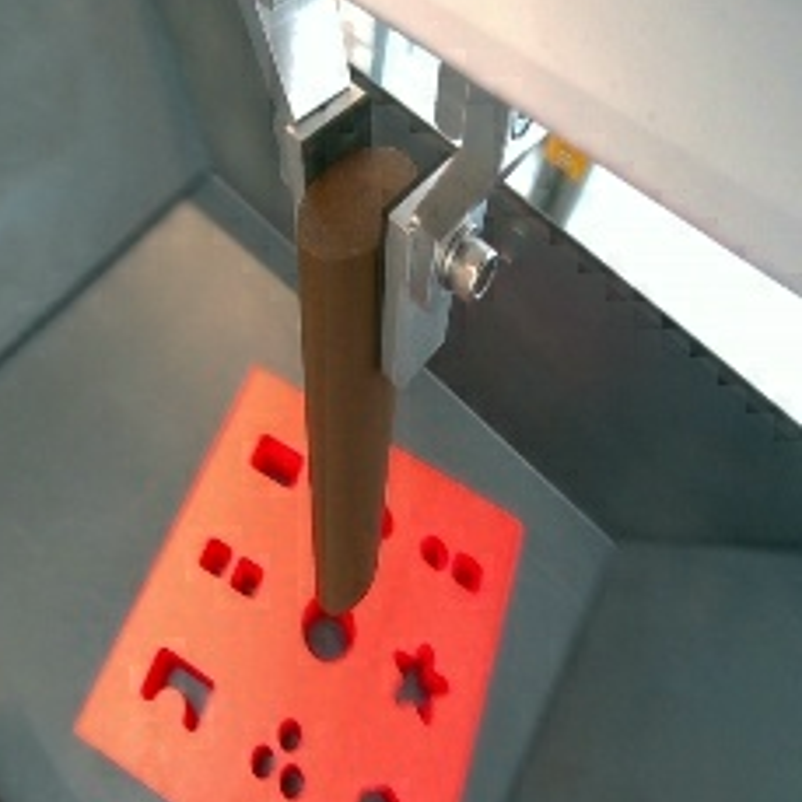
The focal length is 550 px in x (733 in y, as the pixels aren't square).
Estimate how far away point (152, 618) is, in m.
0.363
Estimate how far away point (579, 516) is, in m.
0.473
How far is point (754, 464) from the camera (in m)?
0.369
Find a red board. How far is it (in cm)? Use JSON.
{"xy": [215, 695], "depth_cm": 34.9}
